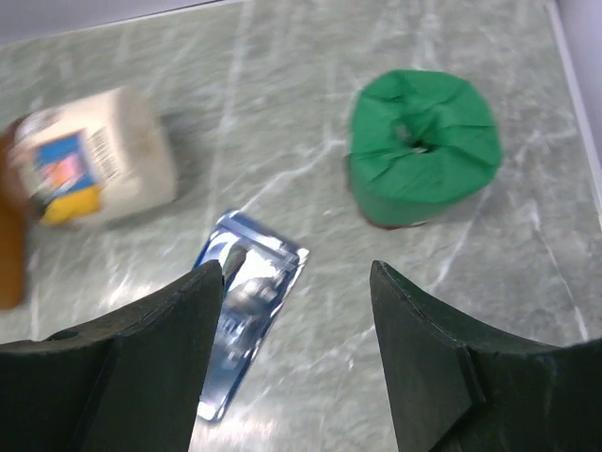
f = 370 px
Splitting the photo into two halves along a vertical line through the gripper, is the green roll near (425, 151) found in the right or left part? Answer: Right.
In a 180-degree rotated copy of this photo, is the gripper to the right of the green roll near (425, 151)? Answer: Yes.
